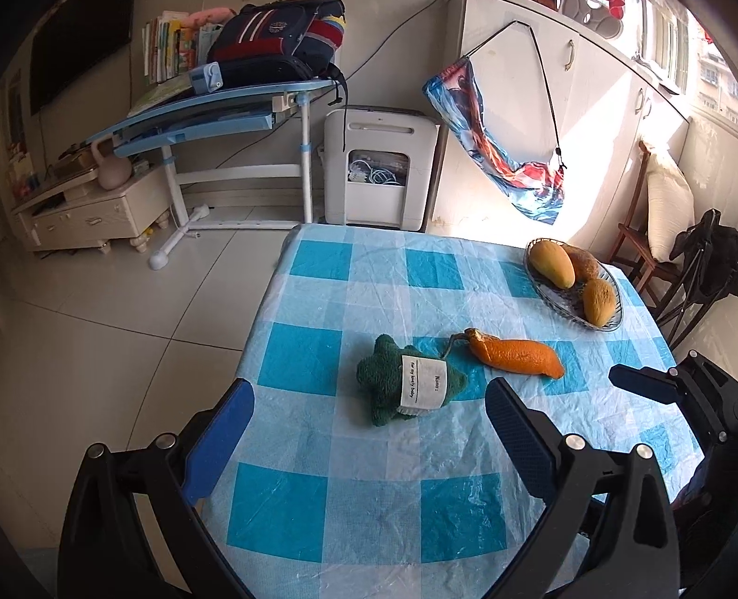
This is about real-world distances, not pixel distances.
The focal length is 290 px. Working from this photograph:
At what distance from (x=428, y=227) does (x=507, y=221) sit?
311mm

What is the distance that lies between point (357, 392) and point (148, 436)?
655 mm

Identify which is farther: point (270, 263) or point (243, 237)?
point (243, 237)

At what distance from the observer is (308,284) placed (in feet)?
0.828

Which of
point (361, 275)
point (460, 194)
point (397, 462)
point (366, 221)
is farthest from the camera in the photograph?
point (366, 221)

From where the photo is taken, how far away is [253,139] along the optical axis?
97.0cm

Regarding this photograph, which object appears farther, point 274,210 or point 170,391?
point 274,210

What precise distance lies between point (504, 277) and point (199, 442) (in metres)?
0.301

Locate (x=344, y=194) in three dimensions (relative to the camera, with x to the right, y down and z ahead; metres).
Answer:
(-0.085, -0.360, 0.940)

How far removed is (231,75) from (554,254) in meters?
0.750

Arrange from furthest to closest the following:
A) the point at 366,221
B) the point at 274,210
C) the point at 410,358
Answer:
the point at 274,210, the point at 366,221, the point at 410,358

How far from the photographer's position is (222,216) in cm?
112.8

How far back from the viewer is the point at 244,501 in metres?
0.125

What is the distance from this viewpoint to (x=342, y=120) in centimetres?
74.8

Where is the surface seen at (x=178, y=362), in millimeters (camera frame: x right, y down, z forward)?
(-513, 168, 640)

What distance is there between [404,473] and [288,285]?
0.180 m

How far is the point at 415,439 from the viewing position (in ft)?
0.544

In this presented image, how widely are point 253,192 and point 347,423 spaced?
4.134 feet

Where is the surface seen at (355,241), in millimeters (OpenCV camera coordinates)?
(-14, -62, 303)

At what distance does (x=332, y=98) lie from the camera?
2.678 feet

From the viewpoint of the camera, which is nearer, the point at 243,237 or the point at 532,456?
the point at 532,456

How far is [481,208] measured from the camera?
94.8cm

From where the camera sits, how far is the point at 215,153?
3.284 ft
